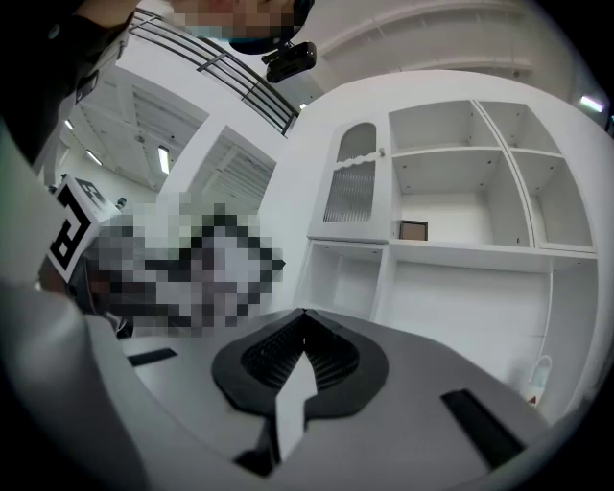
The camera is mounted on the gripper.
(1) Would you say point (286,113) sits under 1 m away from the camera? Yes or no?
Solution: no
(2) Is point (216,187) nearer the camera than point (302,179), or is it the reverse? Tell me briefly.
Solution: Should be point (302,179).
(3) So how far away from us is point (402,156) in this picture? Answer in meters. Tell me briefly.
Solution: That's 0.4 m.
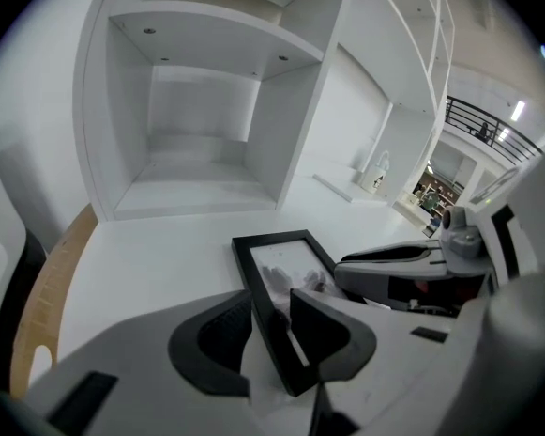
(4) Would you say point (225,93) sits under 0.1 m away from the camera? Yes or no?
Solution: no
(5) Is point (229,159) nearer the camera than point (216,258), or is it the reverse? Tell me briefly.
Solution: Should be point (216,258).
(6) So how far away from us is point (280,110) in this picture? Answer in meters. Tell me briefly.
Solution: That's 0.2 m.
